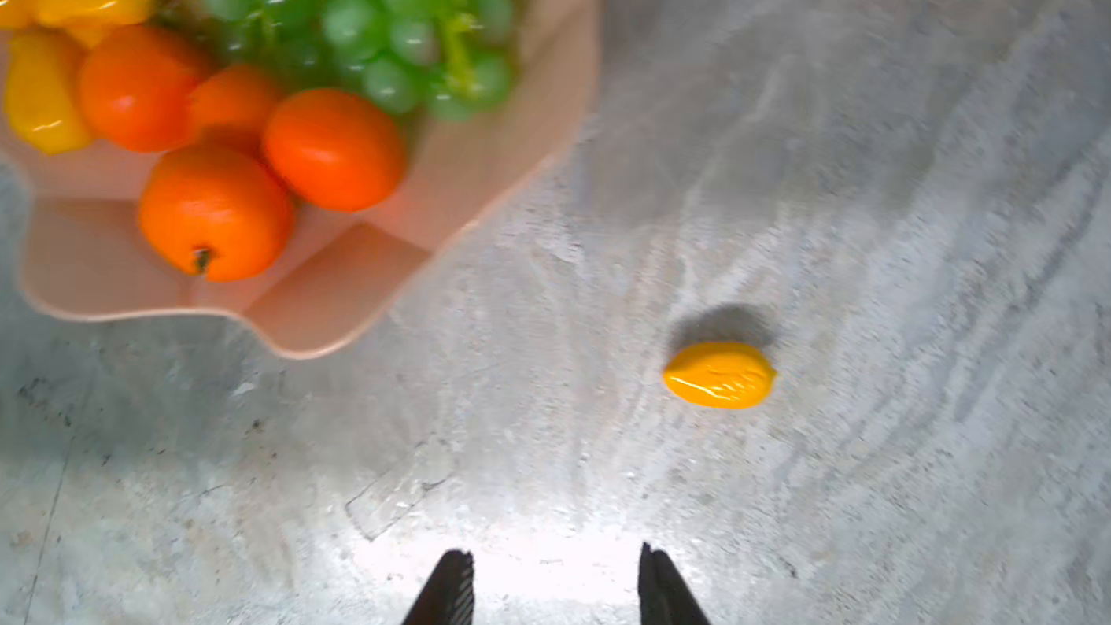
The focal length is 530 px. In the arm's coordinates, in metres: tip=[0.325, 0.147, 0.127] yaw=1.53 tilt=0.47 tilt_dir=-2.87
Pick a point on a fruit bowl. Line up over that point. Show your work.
Fruit bowl: pixel (84, 276)
Going straight down, the gripper lands at: (591, 404)
Error right in the image ≈ -0.164 m
Error up in the image ≈ 0.049 m
Image right, in the arm's axes = (cos(yaw), sin(yaw)) = (cos(1.53), sin(1.53)) = (0.041, 0.999)
Image up, in the arm's axes = (-sin(yaw), cos(yaw)) = (-0.999, 0.041)
Move = error right × image right + error up × image up = -0.164 × (0.041, 0.999) + 0.049 × (-0.999, 0.041) = (-0.056, -0.162) m
Goal = tip + move = (0.325, 0.147) + (-0.056, -0.162) = (0.269, -0.015) m
Length of the move = √((-0.056)² + (-0.162)²) = 0.171 m
Lined up before the move (within 0.02 m)? 0.171 ≥ 0.02, so no
